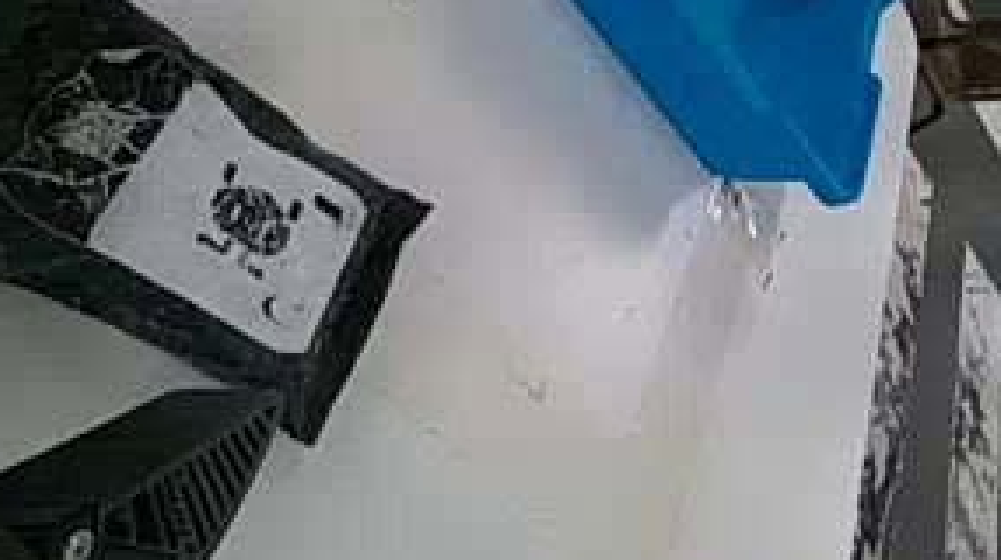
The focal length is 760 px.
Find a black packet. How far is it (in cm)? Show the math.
Position in the image: (131, 194)
Edge pixels: (87, 314), (211, 63)
Apparent size = sqrt((211 - 87)**2 + (314 - 63)**2) = 280 px
Actual size ~ 7.8 cm
Distance from the camera = focal length * actual size / apparent size = 760 * 7.8 / 280 = 21.2 cm
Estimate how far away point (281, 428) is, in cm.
23.3
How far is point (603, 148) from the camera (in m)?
0.377
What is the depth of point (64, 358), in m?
0.200
